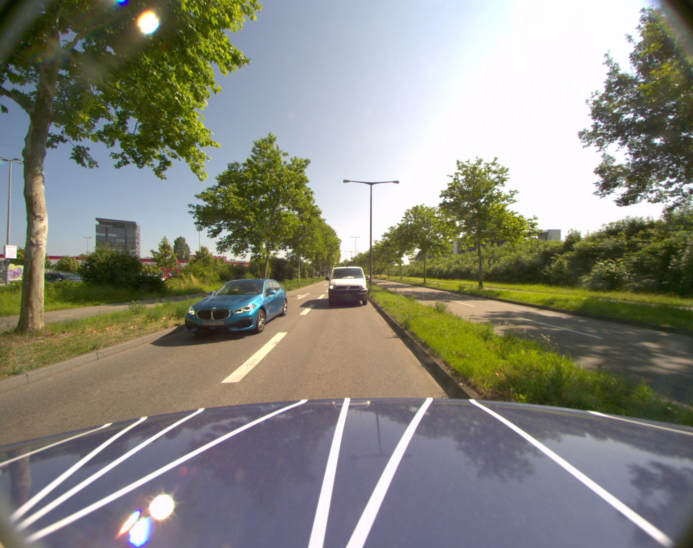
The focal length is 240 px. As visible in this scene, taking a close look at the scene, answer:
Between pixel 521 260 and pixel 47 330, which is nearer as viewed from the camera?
pixel 47 330

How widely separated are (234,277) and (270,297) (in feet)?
80.8

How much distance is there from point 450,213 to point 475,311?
48.7ft

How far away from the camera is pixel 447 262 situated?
186 ft

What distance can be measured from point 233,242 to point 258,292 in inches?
521

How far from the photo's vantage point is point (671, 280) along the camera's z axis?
57.3 ft

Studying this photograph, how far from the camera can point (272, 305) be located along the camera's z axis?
7429 millimetres

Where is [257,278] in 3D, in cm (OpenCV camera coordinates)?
(-1420, 22, 3826)

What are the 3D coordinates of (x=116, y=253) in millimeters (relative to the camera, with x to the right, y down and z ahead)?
(-15197, -1500, 15982)

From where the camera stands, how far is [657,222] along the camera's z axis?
22166mm

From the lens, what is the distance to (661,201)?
14981 millimetres

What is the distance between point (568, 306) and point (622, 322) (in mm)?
2564

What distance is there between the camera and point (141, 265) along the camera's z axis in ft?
55.2

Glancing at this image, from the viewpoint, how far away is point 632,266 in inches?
766

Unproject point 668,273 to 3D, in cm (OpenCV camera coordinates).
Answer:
(2297, -25, 1747)

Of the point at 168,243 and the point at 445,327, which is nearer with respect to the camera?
the point at 445,327

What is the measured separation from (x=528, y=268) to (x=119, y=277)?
39.5m

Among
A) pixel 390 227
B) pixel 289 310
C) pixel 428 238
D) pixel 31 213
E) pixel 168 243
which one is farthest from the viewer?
pixel 390 227

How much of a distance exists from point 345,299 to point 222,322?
622 cm

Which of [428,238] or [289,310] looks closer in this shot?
[289,310]

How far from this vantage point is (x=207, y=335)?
224 inches

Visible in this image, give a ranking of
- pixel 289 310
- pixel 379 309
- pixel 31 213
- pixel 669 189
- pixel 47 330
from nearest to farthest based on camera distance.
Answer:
1. pixel 31 213
2. pixel 47 330
3. pixel 379 309
4. pixel 289 310
5. pixel 669 189

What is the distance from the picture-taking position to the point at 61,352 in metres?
4.97
